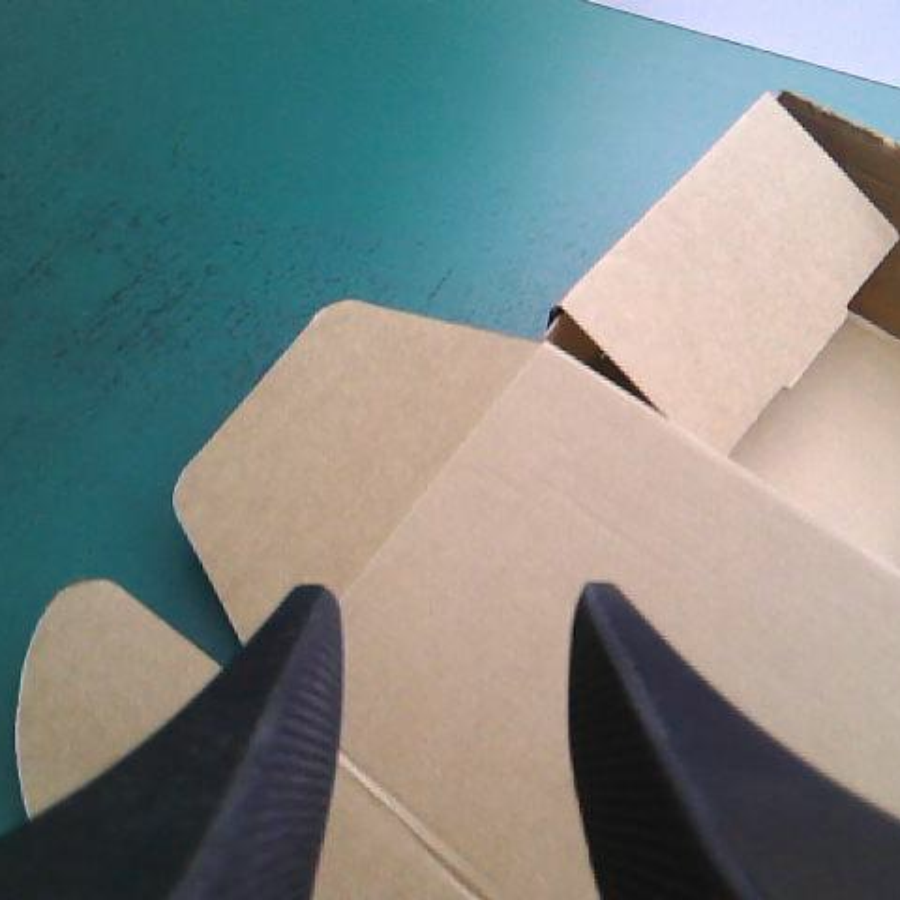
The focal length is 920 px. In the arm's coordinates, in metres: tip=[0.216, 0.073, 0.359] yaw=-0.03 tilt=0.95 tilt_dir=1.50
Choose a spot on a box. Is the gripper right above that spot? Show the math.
Box: at (769, 430)
Going straight down, the gripper lands at: (394, 898)
Offset right in the image ≈ 0.185 m
Offset up in the image ≈ 0.217 m
Image right, in the arm's axes = (cos(yaw), sin(yaw)) = (cos(-0.03), sin(-0.03)) = (1.000, -0.030)
Image up, in the arm's axes = (-sin(yaw), cos(yaw)) = (0.030, 1.000)
Move = offset right × image right + offset up × image up = 0.185 × (1.000, -0.030) + 0.217 × (0.030, 1.000) = (0.192, 0.211) m
Target = tip + move = (0.216, 0.073) + (0.192, 0.211) = (0.408, 0.284) m
Length of the move = √(0.192² + 0.211²) = 0.285 m
Lined up (within 0.02 m)? 0.285 ≥ 0.02, so no
